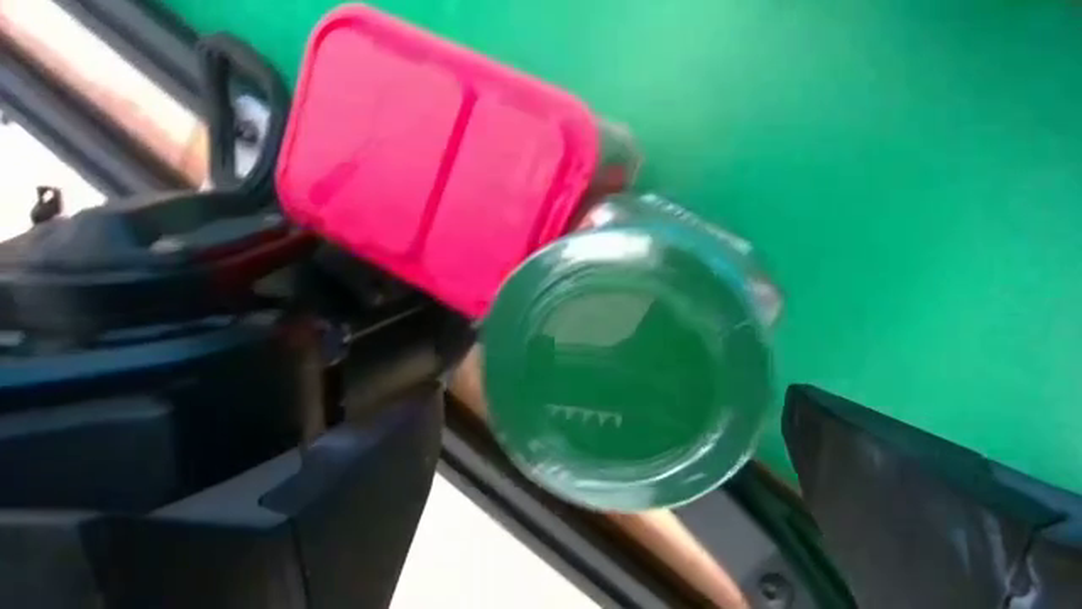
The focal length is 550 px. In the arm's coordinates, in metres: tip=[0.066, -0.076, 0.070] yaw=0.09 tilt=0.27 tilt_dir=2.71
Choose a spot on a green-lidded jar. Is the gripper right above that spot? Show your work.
Green-lidded jar: at (629, 369)
Going straight down, the gripper lands at: (596, 405)
Offset right in the picture ~ 0.008 m
Offset up in the picture ~ 0.011 m
Picture right, in the arm's axes = (cos(yaw), sin(yaw)) = (cos(0.09), sin(0.09)) = (0.996, 0.090)
Picture up, in the arm's axes = (-sin(yaw), cos(yaw)) = (-0.090, 0.996)
Move = offset right * picture right + offset up * picture up = 0.008 * (0.996, 0.090) + 0.011 * (-0.090, 0.996) = (0.007, 0.012) m
New position = tip + move = (0.066, -0.076) + (0.007, 0.012) = (0.073, -0.064) m
Length of the move = sqrt(0.007**2 + 0.012**2) = 0.014 m
Lined up (within 0.02 m)? 0.014 < 0.02, so yes
